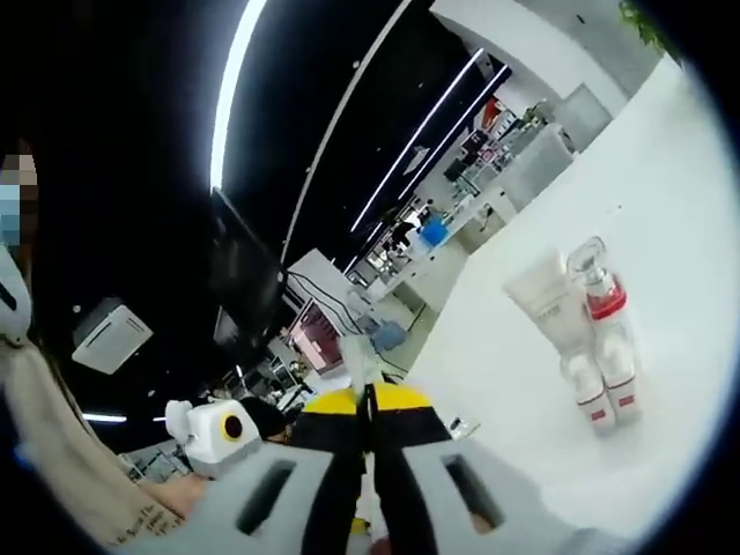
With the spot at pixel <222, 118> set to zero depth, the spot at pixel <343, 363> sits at -0.451 m.
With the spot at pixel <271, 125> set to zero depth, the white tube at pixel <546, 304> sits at -1.793 m.
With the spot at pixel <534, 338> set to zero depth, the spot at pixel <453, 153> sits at 4.295 m.
